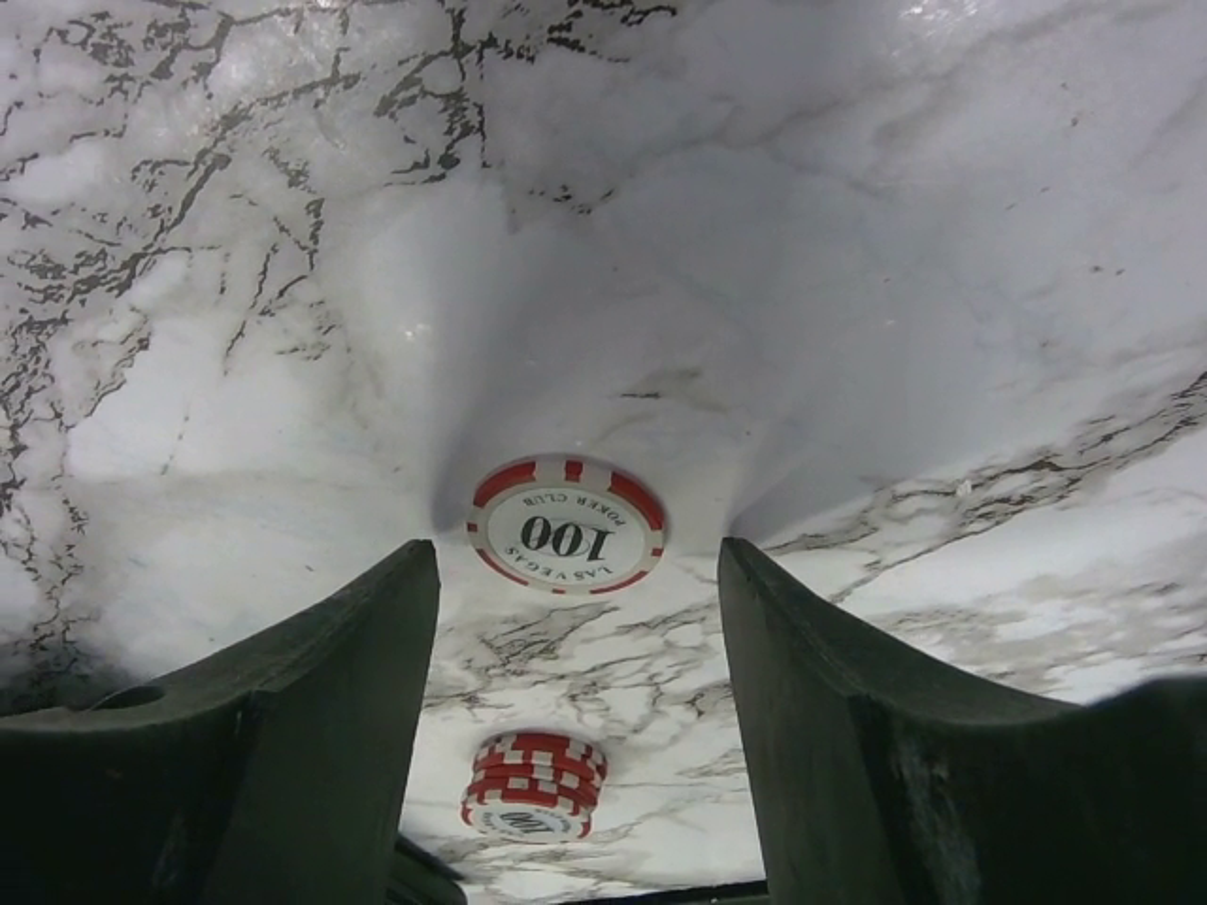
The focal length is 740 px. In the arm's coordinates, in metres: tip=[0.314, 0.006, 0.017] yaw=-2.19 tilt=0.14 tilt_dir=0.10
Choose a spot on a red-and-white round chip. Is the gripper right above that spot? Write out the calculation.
Red-and-white round chip: pixel (559, 523)
Going straight down, the gripper lands at: (579, 543)
Offset right in the image ≈ -0.003 m
Offset up in the image ≈ 0.006 m
Image right, in the arm's axes = (cos(yaw), sin(yaw)) = (cos(-2.19), sin(-2.19)) = (-0.580, -0.814)
Image up, in the arm's axes = (-sin(yaw), cos(yaw)) = (0.814, -0.580)
Move = offset right × image right + offset up × image up = -0.003 × (-0.580, -0.814) + 0.006 × (0.814, -0.580) = (0.007, -0.001) m
Goal = tip + move = (0.314, 0.006) + (0.007, -0.001) = (0.321, 0.005) m
Length of the move = √(0.007² + (-0.001)²) = 0.007 m
Lined up (within 0.02 m)? 0.007 < 0.02, so yes
